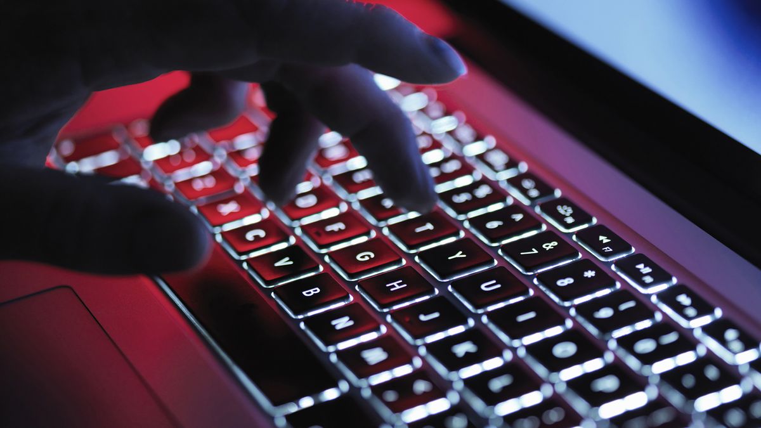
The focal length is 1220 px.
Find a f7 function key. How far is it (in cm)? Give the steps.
Position in the image: (602, 243)
Edge pixels: (575, 234), (632, 252)
Apparent size = √((632 - 575)² + (252 - 234)²) = 60 px
Actual size ≈ 1.6 cm
Distance = focal length × actual size / apparent size = 1220 × 1.6 / 60 = 32.5 cm
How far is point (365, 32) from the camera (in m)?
0.303
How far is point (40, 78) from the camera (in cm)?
28.9
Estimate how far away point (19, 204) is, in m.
0.263
